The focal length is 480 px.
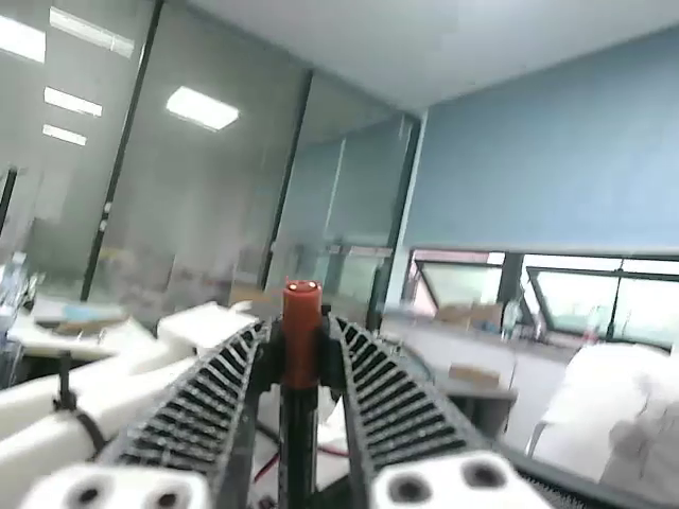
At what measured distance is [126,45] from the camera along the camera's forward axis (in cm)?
205.5

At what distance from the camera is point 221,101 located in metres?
2.267

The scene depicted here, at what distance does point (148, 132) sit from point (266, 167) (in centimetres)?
56.4

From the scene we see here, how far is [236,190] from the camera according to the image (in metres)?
2.292

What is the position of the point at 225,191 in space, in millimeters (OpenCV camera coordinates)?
(-506, -264, 2262)

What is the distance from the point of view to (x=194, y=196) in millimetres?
2185

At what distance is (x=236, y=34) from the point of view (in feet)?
7.592

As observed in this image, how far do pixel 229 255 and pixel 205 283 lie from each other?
0.572 ft

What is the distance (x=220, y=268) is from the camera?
2227mm

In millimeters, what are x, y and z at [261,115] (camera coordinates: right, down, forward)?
(-352, -652, 2372)

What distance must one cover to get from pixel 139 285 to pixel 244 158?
761mm

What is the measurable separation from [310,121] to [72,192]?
3.838 ft

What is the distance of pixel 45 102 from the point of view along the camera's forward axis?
1.884 m

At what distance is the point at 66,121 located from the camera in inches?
75.66

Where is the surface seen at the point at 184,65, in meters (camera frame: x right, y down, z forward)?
(-0.671, -0.822, 2.180)

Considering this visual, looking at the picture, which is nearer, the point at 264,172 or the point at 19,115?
the point at 19,115

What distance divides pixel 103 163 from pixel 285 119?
89.2 cm

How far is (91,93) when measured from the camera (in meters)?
1.971

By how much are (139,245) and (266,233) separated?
0.587 meters

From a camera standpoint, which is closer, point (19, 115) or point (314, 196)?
point (19, 115)
